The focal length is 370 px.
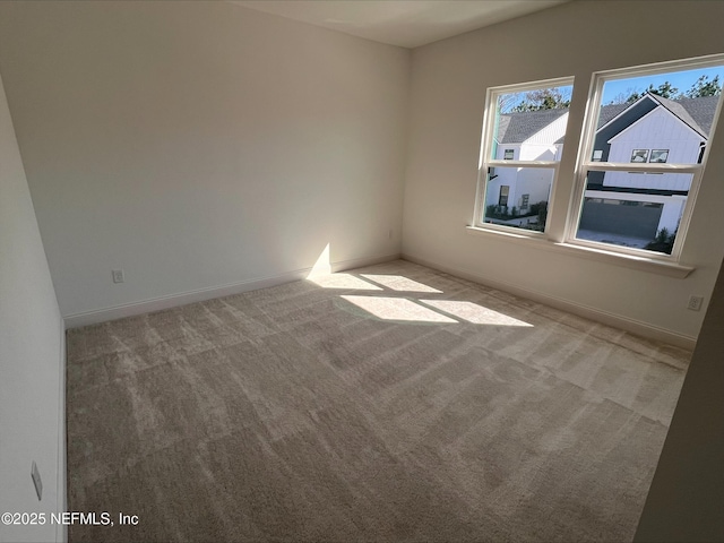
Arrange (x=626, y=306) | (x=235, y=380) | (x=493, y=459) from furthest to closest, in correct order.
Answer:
(x=626, y=306)
(x=235, y=380)
(x=493, y=459)

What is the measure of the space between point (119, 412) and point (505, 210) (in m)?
3.83

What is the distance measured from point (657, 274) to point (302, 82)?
3.67m

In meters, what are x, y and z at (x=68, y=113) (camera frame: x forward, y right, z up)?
(2.70, -2.16, 1.16)

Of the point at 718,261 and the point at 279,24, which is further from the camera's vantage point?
the point at 279,24

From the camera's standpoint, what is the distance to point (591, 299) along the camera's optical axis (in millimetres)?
3393

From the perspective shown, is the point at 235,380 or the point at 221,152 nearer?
the point at 235,380

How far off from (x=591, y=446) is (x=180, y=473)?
6.82 ft

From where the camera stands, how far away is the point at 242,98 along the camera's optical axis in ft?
11.3

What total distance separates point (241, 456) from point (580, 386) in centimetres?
215

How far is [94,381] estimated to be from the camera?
237cm

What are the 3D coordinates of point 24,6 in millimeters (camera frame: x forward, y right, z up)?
(2428, -2235, 1756)

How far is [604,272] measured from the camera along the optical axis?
3254mm

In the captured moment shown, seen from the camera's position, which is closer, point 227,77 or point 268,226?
point 227,77

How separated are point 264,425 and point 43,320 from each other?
1.36 meters

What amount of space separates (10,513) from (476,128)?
433 cm

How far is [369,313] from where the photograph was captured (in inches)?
136

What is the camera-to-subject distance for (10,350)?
1.23 metres

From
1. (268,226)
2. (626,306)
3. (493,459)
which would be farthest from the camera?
(268,226)

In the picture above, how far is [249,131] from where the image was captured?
355cm

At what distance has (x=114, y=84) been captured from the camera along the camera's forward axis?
2.83 metres

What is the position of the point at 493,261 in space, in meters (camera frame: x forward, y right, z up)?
(4.13, 1.48, 0.11)

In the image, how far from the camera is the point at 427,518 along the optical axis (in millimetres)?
1540
